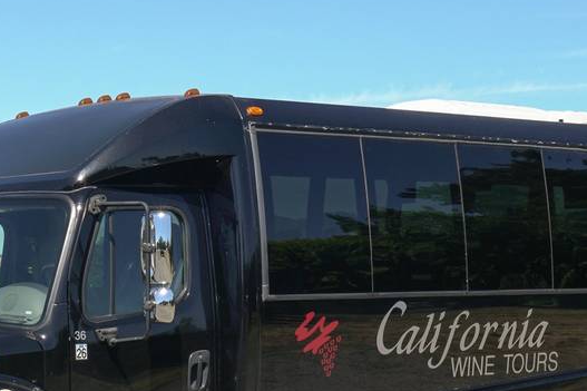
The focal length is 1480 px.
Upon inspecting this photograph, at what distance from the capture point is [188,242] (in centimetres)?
1001

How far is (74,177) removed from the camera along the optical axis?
9.65m

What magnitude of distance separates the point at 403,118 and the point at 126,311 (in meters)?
3.04

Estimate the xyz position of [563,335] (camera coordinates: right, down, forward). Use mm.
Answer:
(2196, 1140, 11961)

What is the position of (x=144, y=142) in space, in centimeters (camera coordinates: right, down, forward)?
(-99, -35, 994)

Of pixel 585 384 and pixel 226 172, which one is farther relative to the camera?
pixel 585 384

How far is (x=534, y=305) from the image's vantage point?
11805mm

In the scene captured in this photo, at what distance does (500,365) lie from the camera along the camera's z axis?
37.6 ft

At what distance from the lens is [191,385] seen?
32.3 feet

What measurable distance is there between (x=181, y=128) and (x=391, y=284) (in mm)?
2003

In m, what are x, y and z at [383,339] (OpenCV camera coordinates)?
(0.66, 1.05, 10.74)

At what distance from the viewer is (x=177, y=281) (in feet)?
32.4

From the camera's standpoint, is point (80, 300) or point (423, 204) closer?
point (80, 300)

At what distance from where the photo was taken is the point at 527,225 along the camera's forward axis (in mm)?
11961

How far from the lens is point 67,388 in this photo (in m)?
9.27

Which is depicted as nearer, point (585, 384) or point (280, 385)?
point (280, 385)

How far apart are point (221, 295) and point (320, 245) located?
2.95ft

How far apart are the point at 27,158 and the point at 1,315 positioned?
123cm

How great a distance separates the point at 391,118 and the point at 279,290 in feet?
6.29

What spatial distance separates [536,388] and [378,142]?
7.90 feet

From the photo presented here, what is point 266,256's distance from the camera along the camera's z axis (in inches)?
401
